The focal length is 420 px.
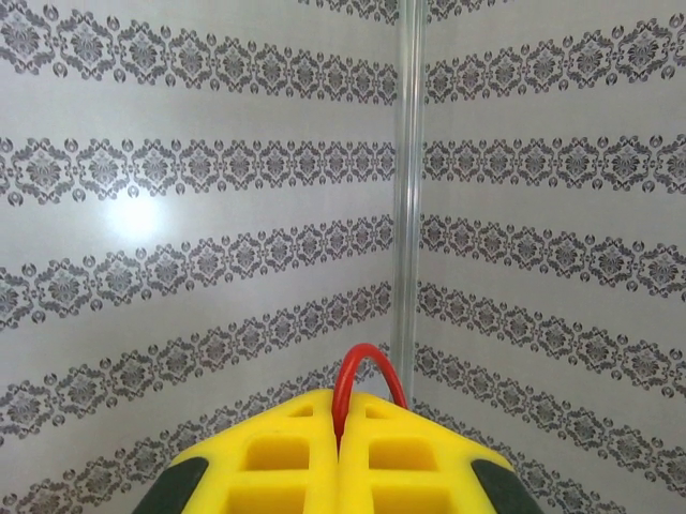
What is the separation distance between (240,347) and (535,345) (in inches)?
18.68

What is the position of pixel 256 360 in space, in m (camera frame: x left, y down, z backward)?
(0.128, 0.162, -0.683)

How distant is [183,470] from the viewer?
61 mm

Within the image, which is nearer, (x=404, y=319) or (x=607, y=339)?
(x=607, y=339)

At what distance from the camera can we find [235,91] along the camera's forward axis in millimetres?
581

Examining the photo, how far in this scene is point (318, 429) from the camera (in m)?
0.07

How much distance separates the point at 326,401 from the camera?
86 millimetres

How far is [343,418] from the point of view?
0.256 ft

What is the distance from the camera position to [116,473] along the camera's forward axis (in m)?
0.56

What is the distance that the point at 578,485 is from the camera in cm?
66.7

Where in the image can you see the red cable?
(361, 347)

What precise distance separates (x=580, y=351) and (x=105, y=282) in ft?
2.20

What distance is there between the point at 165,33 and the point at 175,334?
389 mm

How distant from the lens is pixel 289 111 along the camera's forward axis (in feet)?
2.10

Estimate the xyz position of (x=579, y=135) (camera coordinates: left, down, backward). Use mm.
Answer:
(-338, -174, -579)

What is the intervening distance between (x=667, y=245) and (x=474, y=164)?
0.974 ft

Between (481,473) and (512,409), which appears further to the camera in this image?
(512,409)

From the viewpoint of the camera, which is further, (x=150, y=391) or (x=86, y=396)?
(x=150, y=391)
